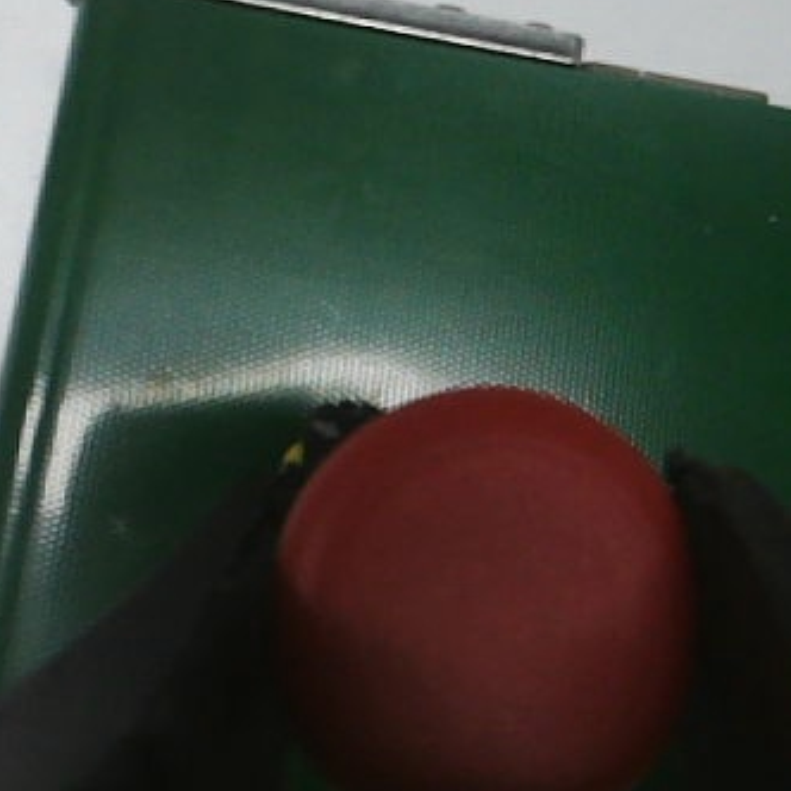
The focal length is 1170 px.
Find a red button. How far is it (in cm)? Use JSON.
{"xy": [487, 565], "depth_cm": 9.9}
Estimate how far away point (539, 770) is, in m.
0.10
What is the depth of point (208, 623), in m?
0.08
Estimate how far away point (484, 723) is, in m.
0.10
